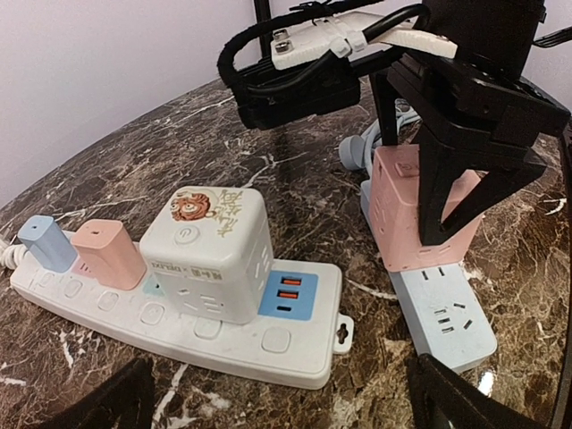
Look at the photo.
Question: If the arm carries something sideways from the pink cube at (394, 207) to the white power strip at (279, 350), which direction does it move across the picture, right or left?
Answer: Left.

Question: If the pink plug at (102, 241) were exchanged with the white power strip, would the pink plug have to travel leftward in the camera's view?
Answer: No.

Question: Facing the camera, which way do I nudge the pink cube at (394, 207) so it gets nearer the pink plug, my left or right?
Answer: Right.

